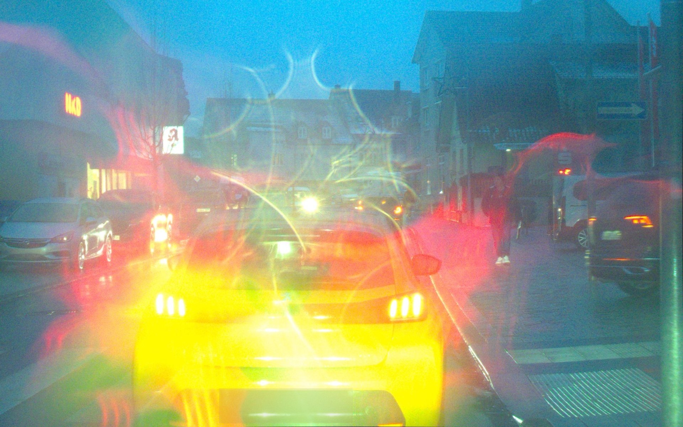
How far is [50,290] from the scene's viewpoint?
932 inches

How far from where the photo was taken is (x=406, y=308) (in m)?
6.08

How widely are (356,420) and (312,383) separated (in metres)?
0.28

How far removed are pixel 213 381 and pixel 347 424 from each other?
0.70 meters

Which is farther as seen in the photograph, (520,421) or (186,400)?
(520,421)

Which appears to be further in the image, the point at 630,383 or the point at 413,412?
the point at 630,383

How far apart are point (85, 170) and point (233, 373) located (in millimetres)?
35426

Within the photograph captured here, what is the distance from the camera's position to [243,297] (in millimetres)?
6119

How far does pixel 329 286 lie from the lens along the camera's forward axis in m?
6.09

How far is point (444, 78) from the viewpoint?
78557 millimetres

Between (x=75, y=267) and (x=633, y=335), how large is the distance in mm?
14202

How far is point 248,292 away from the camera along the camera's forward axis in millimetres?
6122

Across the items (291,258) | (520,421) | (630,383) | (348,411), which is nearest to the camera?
(348,411)

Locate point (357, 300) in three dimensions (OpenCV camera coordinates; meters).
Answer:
(0.09, 0.45, 6.08)

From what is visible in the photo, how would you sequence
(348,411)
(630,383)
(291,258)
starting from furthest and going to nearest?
(630,383)
(291,258)
(348,411)

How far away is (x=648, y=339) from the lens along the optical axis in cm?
1189

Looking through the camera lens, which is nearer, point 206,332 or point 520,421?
point 206,332

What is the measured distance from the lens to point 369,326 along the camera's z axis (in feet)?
20.1

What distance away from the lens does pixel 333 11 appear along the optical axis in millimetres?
6098

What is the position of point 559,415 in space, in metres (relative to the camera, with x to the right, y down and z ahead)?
(1.53, 1.42, 8.46)

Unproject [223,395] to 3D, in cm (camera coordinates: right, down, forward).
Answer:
(-57, 91, 600)

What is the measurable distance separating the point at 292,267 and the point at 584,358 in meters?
5.17

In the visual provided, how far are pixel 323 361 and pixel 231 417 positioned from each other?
53cm
